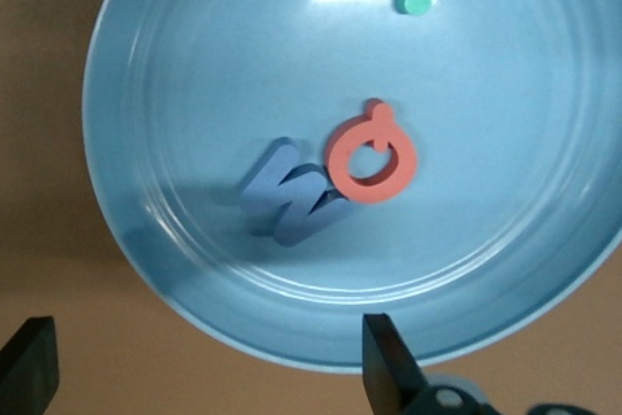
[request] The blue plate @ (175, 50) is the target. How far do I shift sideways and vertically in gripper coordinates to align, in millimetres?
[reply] 13 millimeters left, 86 millimeters up.
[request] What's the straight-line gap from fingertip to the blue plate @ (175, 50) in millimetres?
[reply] About 89 millimeters.
